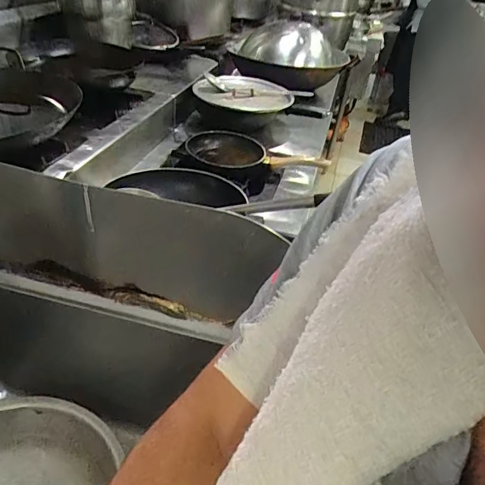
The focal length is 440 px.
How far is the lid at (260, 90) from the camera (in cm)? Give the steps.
Edges: (199, 80), (310, 97)
Real size ≈ 35.7 cm
Apparent size = √((310 - 199)² + (97 - 80)²) = 112 px
Distance = focal length × real size / apparent size = 440 × 35.7 / 112 = 140.3 cm
